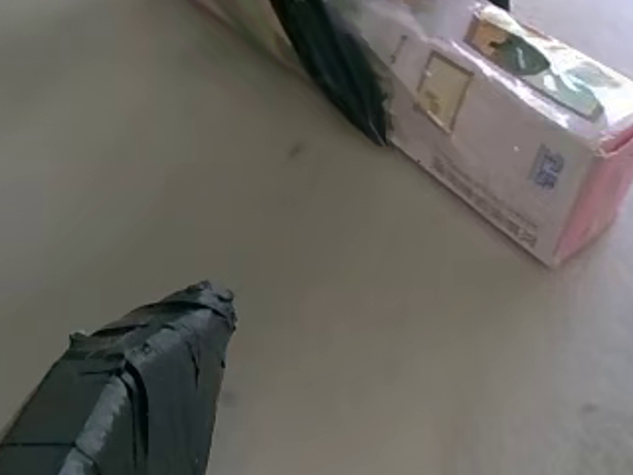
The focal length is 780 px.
Operator: I'd like the distance from the camera to the long slim pink printed box near (546, 119). If it isn't there, say "null".
Robot: About 23.3 cm from the camera.
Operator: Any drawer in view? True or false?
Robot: False
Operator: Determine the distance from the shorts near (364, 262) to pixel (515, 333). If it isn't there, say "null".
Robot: null
